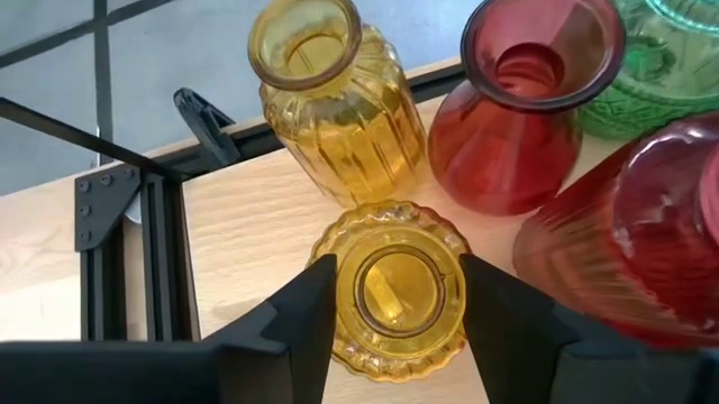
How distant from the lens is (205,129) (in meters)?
0.258

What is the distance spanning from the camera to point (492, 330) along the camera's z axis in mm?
83

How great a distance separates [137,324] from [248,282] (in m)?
0.117

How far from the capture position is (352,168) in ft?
0.523

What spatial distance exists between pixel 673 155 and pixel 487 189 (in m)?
0.089

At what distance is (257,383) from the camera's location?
46 mm

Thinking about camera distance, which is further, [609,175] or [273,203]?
[273,203]

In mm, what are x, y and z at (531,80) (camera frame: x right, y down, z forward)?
(58, -43, 125)

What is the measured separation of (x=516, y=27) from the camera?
116 mm

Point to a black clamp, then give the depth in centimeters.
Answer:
(208, 117), 26.9 centimeters

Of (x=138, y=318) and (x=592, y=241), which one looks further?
(x=138, y=318)

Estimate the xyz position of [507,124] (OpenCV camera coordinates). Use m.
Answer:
(0.052, -0.029, 0.131)

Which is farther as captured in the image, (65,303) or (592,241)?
(65,303)

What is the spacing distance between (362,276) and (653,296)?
0.068m

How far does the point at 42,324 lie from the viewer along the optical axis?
28.6cm

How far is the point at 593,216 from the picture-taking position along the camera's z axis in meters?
0.093

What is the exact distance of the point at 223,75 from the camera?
1337 millimetres

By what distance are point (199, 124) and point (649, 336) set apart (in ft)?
0.880
